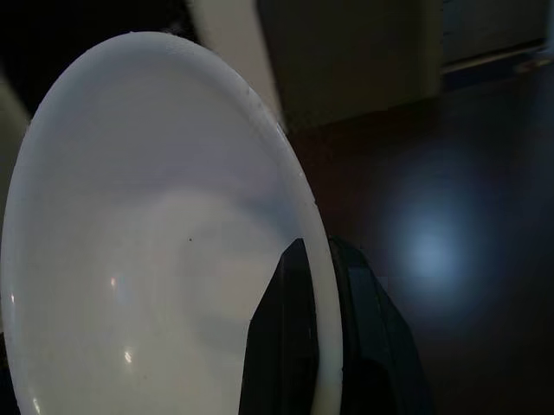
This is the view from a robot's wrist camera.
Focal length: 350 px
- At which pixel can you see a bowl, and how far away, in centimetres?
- x=155, y=241, 14.2 centimeters
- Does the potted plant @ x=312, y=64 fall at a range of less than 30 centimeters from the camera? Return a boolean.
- I can't tell, because I don't see any potted plant.
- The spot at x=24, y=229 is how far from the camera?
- Depth: 12.5 centimeters.
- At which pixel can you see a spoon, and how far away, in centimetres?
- I can't answer that: there isn't a spoon in the photo.
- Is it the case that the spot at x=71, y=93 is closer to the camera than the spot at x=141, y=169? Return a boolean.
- True
